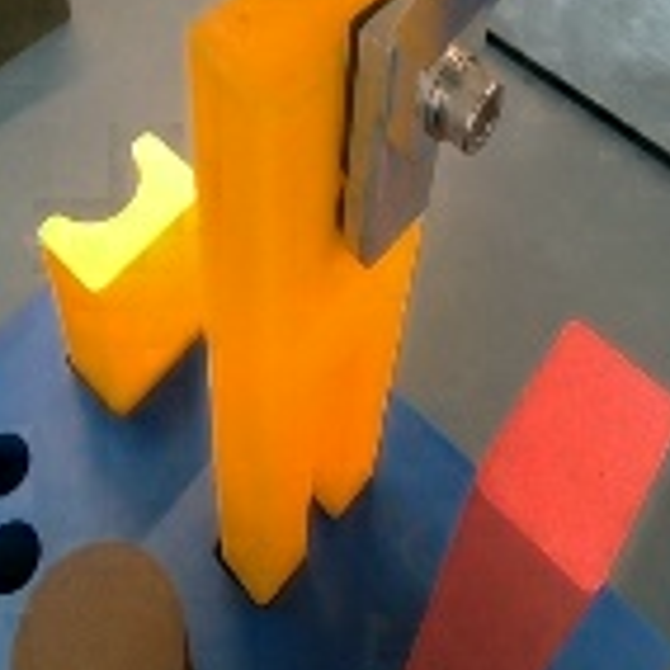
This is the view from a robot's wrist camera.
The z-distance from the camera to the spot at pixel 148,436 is 253 millimeters.
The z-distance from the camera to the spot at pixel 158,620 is 173 millimeters.
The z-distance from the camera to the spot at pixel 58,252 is 221 millimeters.
